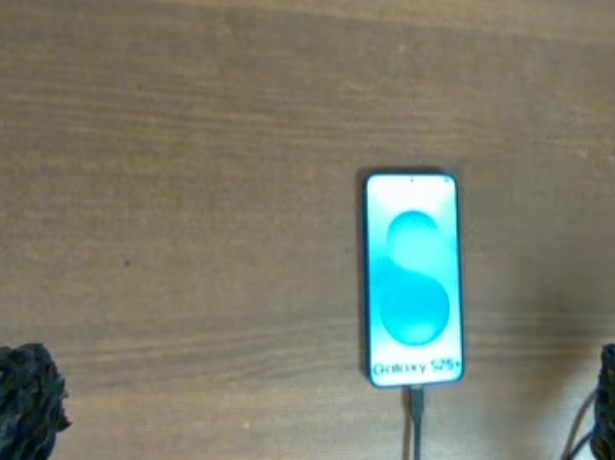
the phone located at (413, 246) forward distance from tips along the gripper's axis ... 0.29 m
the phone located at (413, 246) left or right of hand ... Right
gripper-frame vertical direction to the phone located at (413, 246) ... Down
